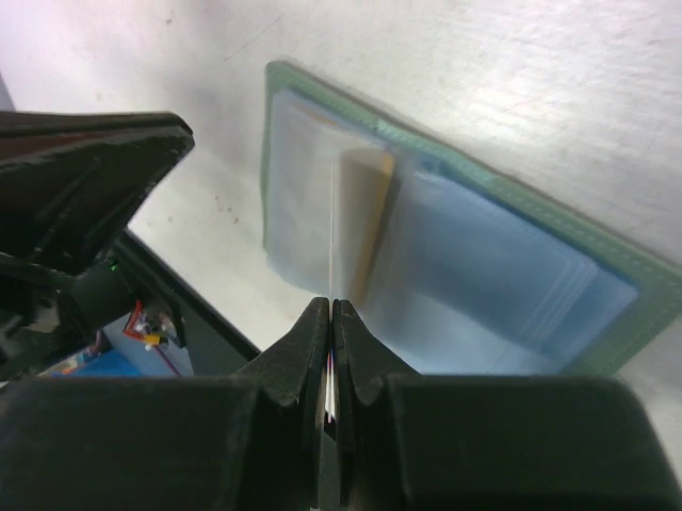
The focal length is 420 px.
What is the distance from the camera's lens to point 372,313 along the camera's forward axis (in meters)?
0.198

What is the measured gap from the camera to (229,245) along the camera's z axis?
0.908ft

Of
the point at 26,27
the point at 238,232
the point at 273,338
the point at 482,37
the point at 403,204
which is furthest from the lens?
the point at 26,27

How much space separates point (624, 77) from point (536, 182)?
3.3 centimetres

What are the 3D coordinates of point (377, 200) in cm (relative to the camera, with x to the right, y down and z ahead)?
(1.4, -2.0, 15.4)

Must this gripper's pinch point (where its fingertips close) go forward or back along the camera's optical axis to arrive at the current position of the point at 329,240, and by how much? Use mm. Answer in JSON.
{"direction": "forward", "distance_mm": 33}

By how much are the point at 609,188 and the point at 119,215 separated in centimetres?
18.5

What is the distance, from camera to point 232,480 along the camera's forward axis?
0.031 meters

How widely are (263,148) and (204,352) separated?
11.32 inches

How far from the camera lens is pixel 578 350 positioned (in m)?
0.128

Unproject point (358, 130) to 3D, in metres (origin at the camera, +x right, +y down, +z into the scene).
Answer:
(0.007, -0.045, 0.154)

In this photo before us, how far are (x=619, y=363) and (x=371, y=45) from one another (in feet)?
0.409

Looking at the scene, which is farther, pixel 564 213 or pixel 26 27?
pixel 26 27

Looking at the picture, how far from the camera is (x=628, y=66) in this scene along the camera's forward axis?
93 millimetres

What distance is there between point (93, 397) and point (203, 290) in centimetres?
33.1

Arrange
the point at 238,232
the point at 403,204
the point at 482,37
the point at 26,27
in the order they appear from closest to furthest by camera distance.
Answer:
the point at 482,37 → the point at 403,204 → the point at 238,232 → the point at 26,27

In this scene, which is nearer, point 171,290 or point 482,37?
point 482,37

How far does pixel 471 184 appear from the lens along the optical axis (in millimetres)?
132

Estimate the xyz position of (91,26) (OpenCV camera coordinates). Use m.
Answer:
(-0.163, -0.150, 0.272)

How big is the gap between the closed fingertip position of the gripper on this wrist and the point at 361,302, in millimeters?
51

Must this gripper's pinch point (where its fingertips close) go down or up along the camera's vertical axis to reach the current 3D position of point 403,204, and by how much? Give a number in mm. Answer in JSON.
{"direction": "up", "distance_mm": 37}

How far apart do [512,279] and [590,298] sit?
2.3 cm

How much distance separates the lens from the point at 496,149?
0.405 feet

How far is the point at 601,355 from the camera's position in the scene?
12.4 cm

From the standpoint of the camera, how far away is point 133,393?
0.033 meters

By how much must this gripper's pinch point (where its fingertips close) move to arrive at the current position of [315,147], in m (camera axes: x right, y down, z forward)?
(-0.006, -0.061, 0.017)

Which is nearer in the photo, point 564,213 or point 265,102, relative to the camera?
point 564,213
